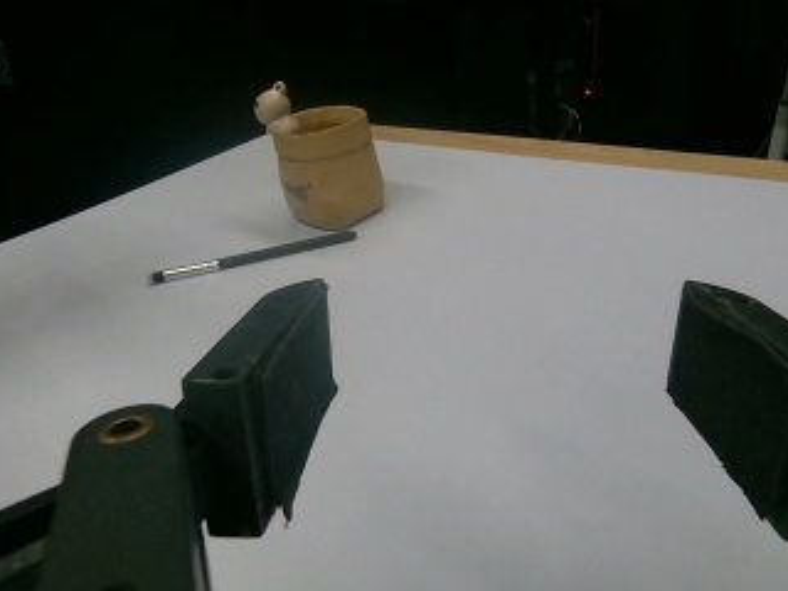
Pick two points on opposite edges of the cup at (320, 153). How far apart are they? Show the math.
Actual span ≈ 7.5 cm
Edges: (278, 168), (371, 136)
Apparent span = √((371 − 278)² + (168 − 136)²) = 98 px
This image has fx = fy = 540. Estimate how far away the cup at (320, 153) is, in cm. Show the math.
Distance from the camera = focal length × actual span ÷ apparent span = 540 × 7.5 ÷ 98 = 41.3 cm
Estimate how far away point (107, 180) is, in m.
0.70
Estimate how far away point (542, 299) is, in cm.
30.3
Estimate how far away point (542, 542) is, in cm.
18.3
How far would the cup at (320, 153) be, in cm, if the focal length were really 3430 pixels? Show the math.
Distance from the camera = focal length × actual span ÷ apparent span = 3430 × 7.5 ÷ 98 = 262.5 cm
